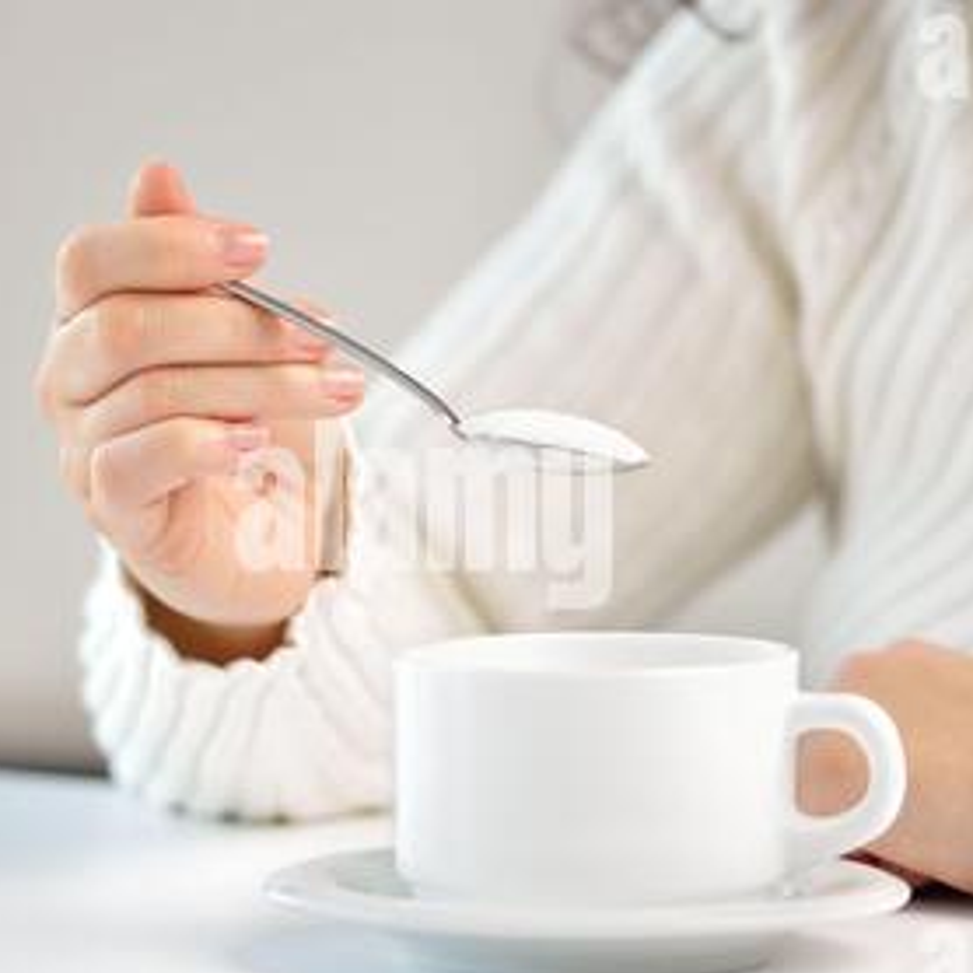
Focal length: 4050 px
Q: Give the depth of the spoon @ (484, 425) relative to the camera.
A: 101.5 centimeters.
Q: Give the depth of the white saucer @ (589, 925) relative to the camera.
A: 89.8 centimeters.
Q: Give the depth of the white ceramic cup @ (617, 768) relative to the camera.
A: 91.7 centimeters.
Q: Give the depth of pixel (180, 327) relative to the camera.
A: 105.5 centimeters.
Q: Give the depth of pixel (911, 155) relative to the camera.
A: 131.6 centimeters.
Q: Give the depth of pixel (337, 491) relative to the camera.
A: 119.0 centimeters.
